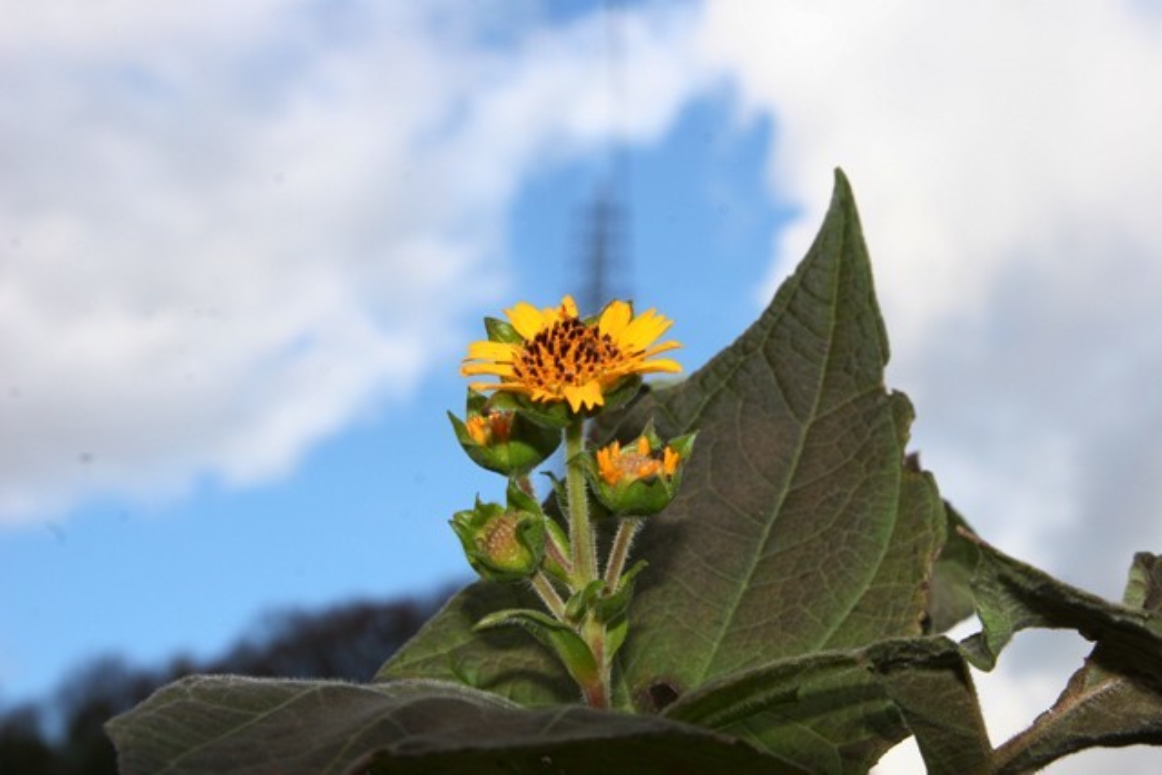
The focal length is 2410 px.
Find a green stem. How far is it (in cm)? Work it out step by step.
Position in the image: (578, 507)
Opposite edges: (572, 421), (583, 587)
Size in pixels = sqrt((583 - 572)**2 + (587 - 421)**2) = 166 px
Physical size ~ 2.6 cm
Depth = focal length * physical size / size in pixels = 2410 * 2.6 / 166 = 37.7 cm
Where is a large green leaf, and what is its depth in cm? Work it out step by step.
Position in the image: (756, 510)
Opposite edges: (554, 701), (886, 342)
Size in pixels = sqrt((886 - 554)**2 + (701 - 342)**2) = 489 px
Physical size ~ 8.1 cm
Depth = focal length * physical size / size in pixels = 2410 * 8.1 / 489 = 39.9 cm
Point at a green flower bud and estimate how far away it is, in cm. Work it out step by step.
Position in the image: (503, 438)
Opposite edges: (449, 418), (551, 454)
Size in pixels = sqrt((551 - 449)**2 + (454 - 418)**2) = 108 px
Physical size ~ 1.7 cm
Depth = focal length * physical size / size in pixels = 2410 * 1.7 / 108 = 37.9 cm
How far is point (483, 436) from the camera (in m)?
0.388
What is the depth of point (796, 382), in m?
0.401
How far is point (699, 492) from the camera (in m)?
0.409
